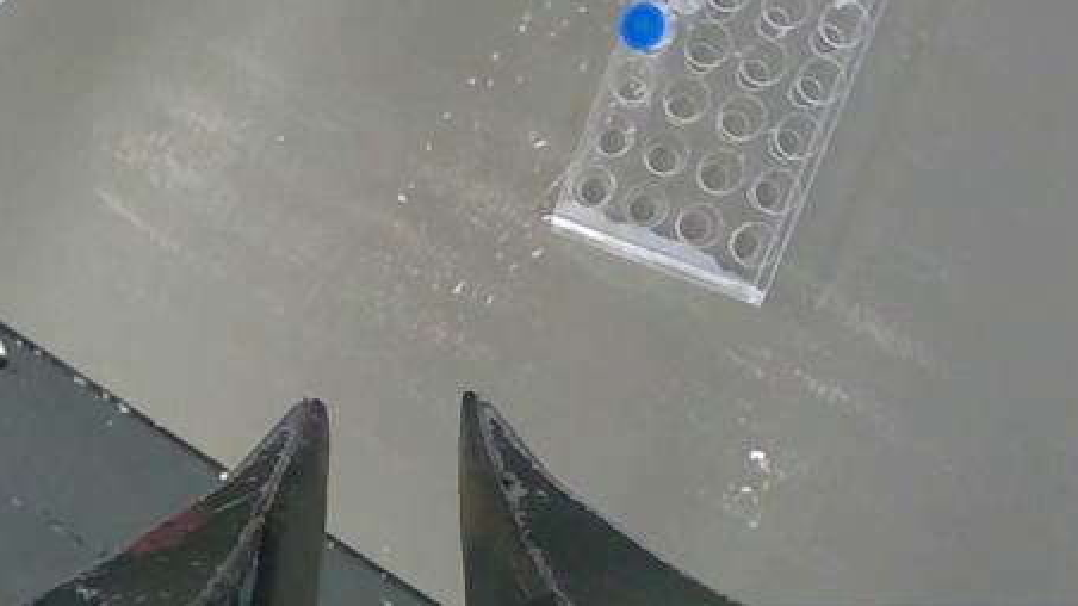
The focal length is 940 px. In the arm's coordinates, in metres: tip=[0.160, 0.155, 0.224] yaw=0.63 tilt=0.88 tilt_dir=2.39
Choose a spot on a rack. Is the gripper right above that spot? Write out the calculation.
Rack: pixel (730, 118)
Going straight down, the gripper lands at: (523, 336)
Gap right in the picture ≈ 0.075 m
Gap up in the picture ≈ 0.081 m
Picture right, in the arm's axes = (cos(yaw), sin(yaw)) = (cos(0.63), sin(0.63)) = (0.808, 0.589)
Picture up, in the arm's axes = (-sin(yaw), cos(yaw)) = (-0.589, 0.808)
Move = gap right × picture right + gap up × picture up = 0.075 × (0.808, 0.589) + 0.081 × (-0.589, 0.808) = (0.013, 0.110) m
Goal = tip + move = (0.160, 0.155) + (0.013, 0.110) = (0.173, 0.265) m
Distance to move = √(0.013² + 0.110²) = 0.111 m
Lined up (within 0.02 m)? 0.111 ≥ 0.02, so no
